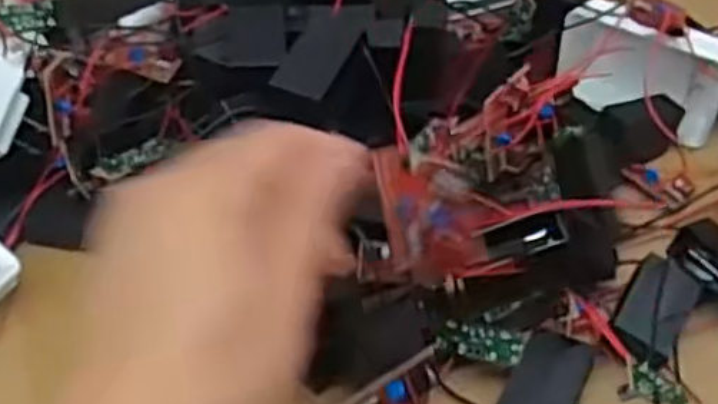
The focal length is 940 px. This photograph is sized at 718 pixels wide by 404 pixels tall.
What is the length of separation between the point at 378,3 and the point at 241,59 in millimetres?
93

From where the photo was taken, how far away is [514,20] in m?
0.543

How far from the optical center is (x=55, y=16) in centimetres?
51.8

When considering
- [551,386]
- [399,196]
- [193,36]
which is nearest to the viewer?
[399,196]

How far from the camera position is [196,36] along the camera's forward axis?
1.642 ft

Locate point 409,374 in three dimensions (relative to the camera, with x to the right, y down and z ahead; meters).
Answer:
(0.020, 0.070, 0.376)

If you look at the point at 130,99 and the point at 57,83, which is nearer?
the point at 57,83

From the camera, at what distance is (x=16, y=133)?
1.550 ft

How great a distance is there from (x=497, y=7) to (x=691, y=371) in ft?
0.823

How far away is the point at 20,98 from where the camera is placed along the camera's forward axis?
469 millimetres

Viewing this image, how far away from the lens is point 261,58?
0.460 meters

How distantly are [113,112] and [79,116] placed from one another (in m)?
0.046

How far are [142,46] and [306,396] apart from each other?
0.702 feet

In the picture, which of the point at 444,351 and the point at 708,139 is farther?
the point at 708,139

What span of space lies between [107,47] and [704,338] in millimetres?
335

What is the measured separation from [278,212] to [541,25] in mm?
303

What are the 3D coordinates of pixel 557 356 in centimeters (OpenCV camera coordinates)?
(8.5, 6.6, 39.6)

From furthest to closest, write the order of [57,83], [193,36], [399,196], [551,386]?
1. [193,36]
2. [57,83]
3. [551,386]
4. [399,196]

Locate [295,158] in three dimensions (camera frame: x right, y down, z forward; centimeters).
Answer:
(-1.9, -1.3, 28.6)

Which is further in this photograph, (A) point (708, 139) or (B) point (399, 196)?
(A) point (708, 139)

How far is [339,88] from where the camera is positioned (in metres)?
0.468

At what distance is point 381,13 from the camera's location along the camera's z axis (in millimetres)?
512

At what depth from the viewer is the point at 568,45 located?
51.3 centimetres
